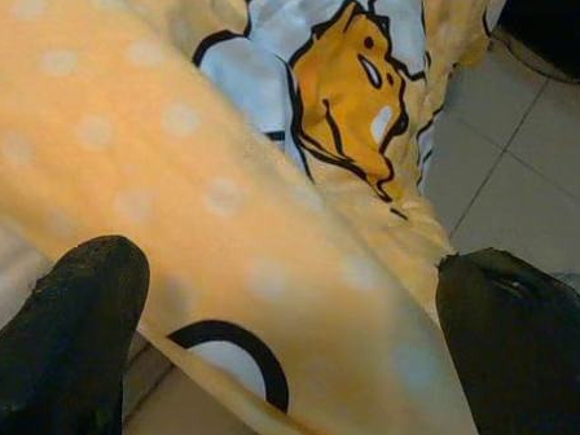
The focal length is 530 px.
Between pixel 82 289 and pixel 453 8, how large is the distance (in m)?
0.568

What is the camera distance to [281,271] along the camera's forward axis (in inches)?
5.65

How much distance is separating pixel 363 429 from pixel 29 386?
0.323 ft

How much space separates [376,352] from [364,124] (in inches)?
11.56

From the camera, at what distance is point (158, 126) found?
0.501 feet

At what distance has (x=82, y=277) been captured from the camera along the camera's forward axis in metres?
0.079

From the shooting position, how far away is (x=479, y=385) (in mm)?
87

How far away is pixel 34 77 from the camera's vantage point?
15.9 cm

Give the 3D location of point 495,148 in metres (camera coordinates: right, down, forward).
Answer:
(0.408, -0.137, 1.096)

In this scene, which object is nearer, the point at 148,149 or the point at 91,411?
the point at 91,411

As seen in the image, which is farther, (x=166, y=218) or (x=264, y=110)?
(x=264, y=110)

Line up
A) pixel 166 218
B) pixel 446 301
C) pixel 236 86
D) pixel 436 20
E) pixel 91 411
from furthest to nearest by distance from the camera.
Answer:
pixel 436 20 > pixel 236 86 > pixel 166 218 > pixel 446 301 > pixel 91 411

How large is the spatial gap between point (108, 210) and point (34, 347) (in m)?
0.092

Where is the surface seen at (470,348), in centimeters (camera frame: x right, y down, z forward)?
(3.0, 2.2, 9.1)

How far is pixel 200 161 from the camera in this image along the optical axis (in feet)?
0.494

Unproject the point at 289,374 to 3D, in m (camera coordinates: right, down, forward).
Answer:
(0.000, 0.042, 0.141)

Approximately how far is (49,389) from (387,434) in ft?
0.321

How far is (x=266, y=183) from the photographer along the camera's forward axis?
6.01 inches

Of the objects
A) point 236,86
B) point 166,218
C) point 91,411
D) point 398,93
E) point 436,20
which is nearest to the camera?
point 91,411

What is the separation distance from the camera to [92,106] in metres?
0.155

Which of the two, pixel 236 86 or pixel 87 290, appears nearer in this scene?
pixel 87 290

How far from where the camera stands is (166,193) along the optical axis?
5.85 inches

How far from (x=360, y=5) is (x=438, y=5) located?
0.136 metres
